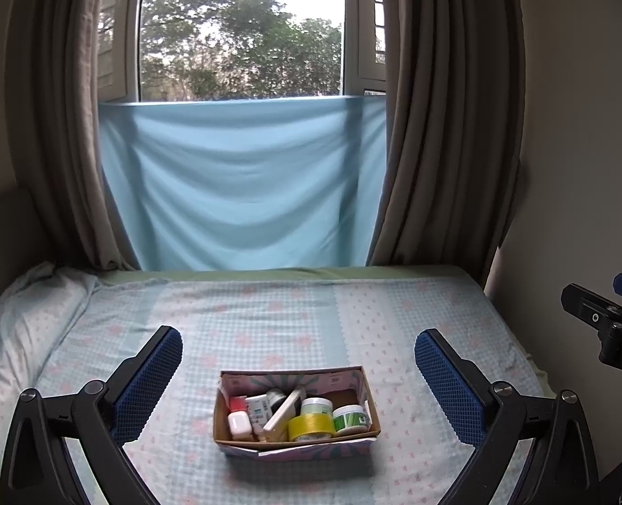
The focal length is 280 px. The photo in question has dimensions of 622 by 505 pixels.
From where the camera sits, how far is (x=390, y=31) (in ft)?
2.300

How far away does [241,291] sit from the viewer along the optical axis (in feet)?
2.978

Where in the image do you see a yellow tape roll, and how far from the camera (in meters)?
(310, 428), 0.456 meters

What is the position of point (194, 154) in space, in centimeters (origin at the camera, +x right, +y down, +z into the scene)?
(-46.1, -39.3, 99.4)

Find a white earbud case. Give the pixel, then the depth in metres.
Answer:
(238, 426), 0.469 metres

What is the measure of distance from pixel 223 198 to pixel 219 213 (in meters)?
0.073

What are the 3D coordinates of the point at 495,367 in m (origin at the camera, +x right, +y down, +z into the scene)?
(0.540, 0.334, 0.630)

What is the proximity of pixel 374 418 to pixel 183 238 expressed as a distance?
3.505ft

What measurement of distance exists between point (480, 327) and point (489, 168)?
596 millimetres

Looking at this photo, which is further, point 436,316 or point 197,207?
point 197,207

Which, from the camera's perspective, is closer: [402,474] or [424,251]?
[402,474]

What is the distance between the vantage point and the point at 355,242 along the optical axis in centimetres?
124.2

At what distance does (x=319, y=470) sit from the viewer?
44.3 cm

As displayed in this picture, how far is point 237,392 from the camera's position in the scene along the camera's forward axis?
1.890ft

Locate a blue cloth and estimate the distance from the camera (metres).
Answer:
[241, 177], 1.063 metres

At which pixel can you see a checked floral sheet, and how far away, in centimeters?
(281, 316), 83.1 centimeters

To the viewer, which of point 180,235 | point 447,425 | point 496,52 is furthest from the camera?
point 180,235

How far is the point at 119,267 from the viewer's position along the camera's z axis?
0.998m

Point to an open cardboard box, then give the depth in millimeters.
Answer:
[358, 380], 591 millimeters

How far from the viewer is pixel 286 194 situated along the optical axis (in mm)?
1117

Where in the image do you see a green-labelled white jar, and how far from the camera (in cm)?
[349,418], 49.3 cm

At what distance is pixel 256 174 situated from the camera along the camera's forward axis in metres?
1.064

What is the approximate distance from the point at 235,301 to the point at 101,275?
2.033ft
